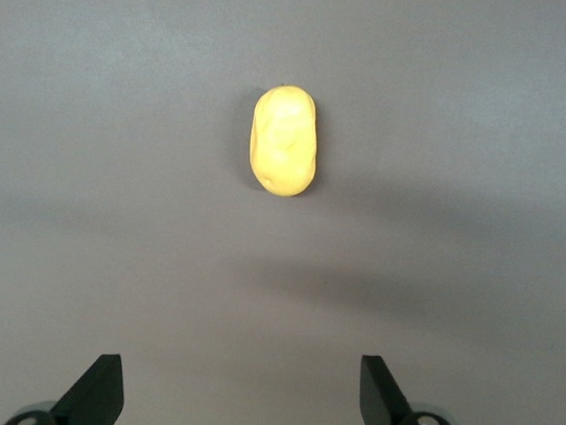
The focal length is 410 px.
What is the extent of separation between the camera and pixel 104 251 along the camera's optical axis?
39.5 centimetres

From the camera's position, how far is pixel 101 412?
0.420 ft

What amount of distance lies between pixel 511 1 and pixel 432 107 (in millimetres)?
100

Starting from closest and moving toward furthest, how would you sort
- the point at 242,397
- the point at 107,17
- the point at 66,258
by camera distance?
1. the point at 107,17
2. the point at 66,258
3. the point at 242,397

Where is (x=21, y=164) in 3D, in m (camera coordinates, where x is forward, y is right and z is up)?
(0.378, -0.251, 0.046)

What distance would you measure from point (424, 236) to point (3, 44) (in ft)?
1.39

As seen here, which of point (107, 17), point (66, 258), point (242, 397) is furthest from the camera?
point (242, 397)

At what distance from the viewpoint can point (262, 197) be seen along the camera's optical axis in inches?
15.04

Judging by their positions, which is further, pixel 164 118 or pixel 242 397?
pixel 242 397

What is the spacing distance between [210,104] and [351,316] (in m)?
0.24

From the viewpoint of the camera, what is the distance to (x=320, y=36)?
1.157 ft

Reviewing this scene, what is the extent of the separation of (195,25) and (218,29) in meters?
0.02

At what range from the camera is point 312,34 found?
1.156ft

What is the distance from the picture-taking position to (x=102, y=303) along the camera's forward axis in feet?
1.33

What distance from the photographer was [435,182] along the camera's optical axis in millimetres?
378

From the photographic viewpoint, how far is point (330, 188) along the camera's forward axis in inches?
14.95

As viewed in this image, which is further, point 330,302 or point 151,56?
point 330,302

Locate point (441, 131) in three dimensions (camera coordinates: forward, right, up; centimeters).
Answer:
(36.8, 14.0, 7.2)

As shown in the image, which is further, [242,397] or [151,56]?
[242,397]

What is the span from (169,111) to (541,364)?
1.461 feet

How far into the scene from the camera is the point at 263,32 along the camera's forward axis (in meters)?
0.35

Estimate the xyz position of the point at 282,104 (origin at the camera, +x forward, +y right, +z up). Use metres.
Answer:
(0.304, -0.001, 0.080)

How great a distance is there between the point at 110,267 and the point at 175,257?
69 millimetres
